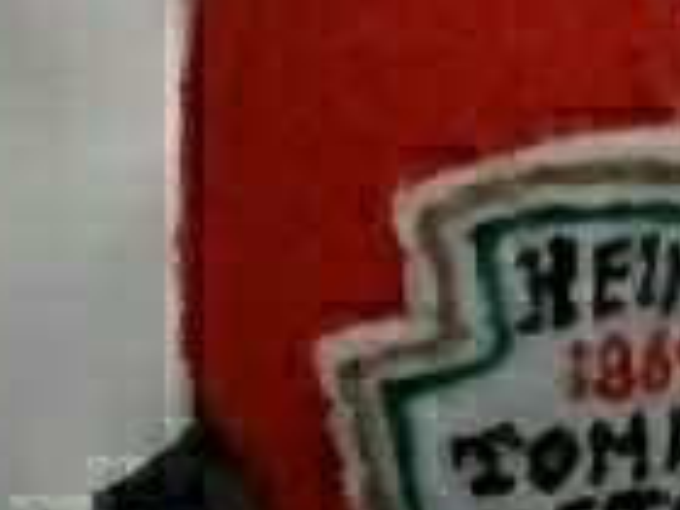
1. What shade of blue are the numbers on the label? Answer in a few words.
The numbers are red, not blue.
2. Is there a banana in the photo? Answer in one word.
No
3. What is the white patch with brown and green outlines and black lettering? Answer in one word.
Label
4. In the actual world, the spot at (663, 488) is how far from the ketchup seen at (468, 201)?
3.4 centimeters
